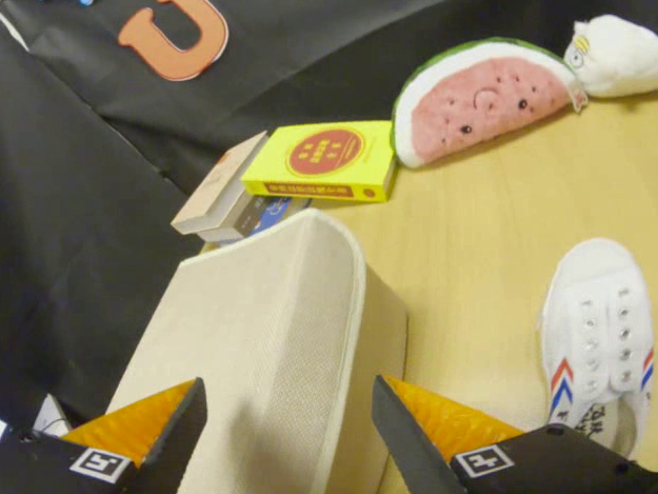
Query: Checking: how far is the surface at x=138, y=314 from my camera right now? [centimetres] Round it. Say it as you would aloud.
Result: Ninety-five centimetres
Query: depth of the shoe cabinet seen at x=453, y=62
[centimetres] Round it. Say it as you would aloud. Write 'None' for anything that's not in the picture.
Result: None
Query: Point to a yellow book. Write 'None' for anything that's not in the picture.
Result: x=327, y=159
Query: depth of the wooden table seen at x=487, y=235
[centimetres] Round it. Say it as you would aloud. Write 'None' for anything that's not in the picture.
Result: Thirty-six centimetres
